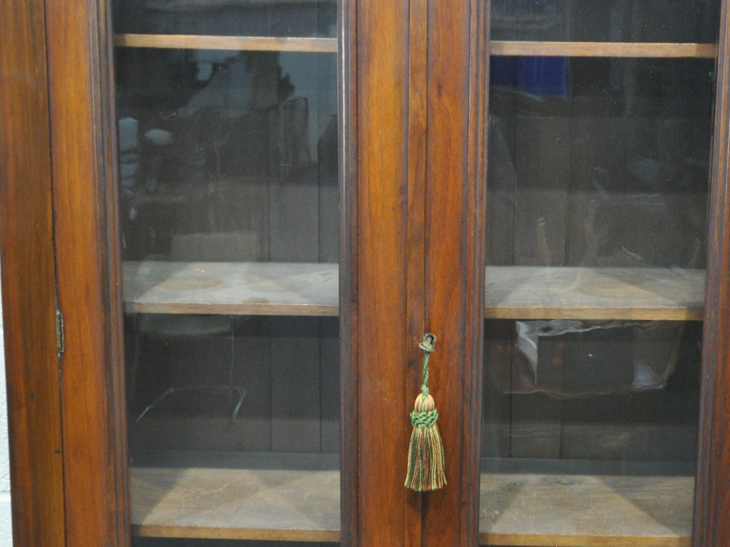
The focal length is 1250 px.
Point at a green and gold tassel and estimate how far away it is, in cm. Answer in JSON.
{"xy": [426, 437], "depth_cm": 138.6}
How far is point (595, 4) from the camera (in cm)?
140.2
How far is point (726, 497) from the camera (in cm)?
142.1
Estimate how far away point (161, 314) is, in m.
1.454
